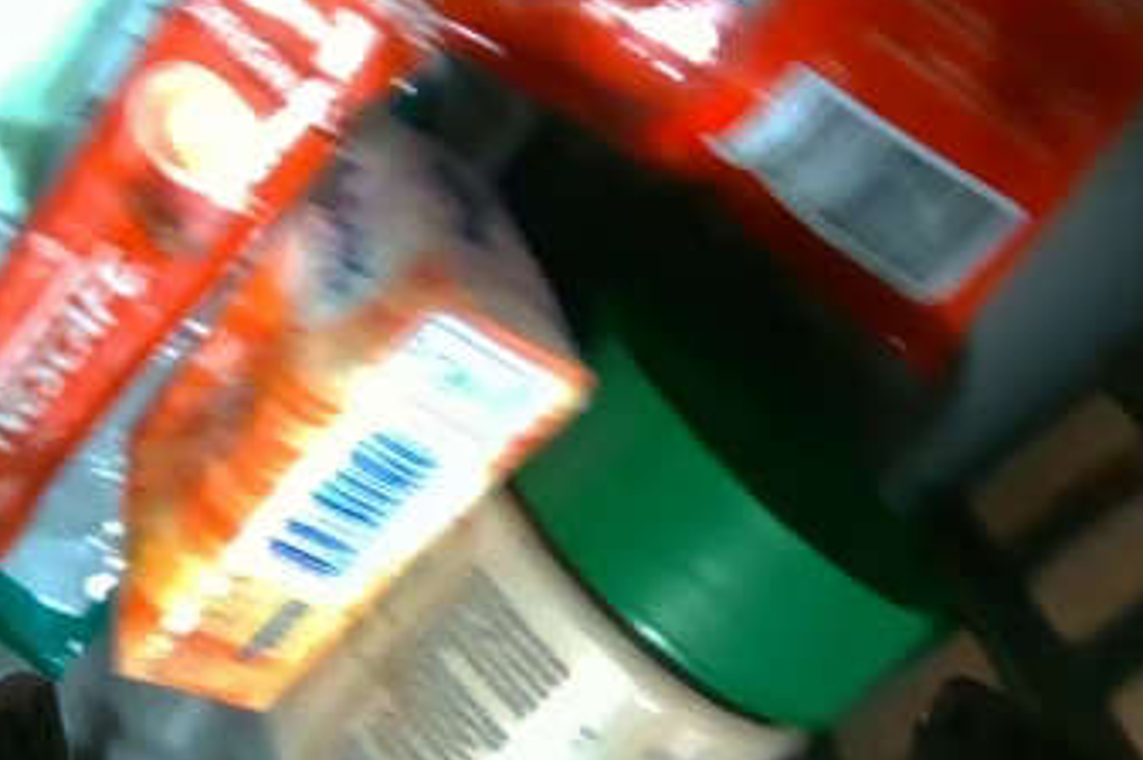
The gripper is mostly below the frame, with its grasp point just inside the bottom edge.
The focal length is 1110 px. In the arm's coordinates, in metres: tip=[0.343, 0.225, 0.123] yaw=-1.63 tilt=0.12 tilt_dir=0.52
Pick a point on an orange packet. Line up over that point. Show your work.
Orange packet: at (384, 378)
Where the gripper would land: (497, 486)
Gap right in the picture ≈ -0.013 m
Gap up in the picture ≈ 0.015 m
Picture right, in the arm's axes = (cos(yaw), sin(yaw)) = (cos(-1.63), sin(-1.63)) = (-0.059, -0.998)
Picture up, in the arm's axes = (-sin(yaw), cos(yaw)) = (0.998, -0.059)
Move = gap right × picture right + gap up × picture up = -0.013 × (-0.059, -0.998) + 0.015 × (0.998, -0.059) = (0.016, 0.012) m
Goal = tip + move = (0.343, 0.225) + (0.016, 0.012) = (0.359, 0.237) m
Length of the move = √(0.016² + 0.012²) = 0.02000 m
Lined up before the move (within 0.02 m)? 0.02000 ≥ 0.02, so no
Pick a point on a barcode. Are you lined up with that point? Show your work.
Barcode: at (890, 205)
Where the gripper would land: (497, 486)
Gap right in the picture ≈ 0.053 m
Gap up in the picture ≈ 0.030 m
Picture right, in the arm's axes = (cos(yaw), sin(yaw)) = (cos(-1.63), sin(-1.63)) = (-0.059, -0.998)
Picture up, in the arm's axes = (-sin(yaw), cos(yaw)) = (0.998, -0.059)
Move = gap right × picture right + gap up × picture up = 0.053 × (-0.059, -0.998) + 0.030 × (0.998, -0.059) = (0.027, -0.055) m
Goal = tip + move = (0.343, 0.225) + (0.027, -0.055) = (0.370, 0.170) m
Length of the move = √(0.027² + (-0.055)²) = 0.061 m
Lined up (within 0.02 m)? 0.061 ≥ 0.02, so no
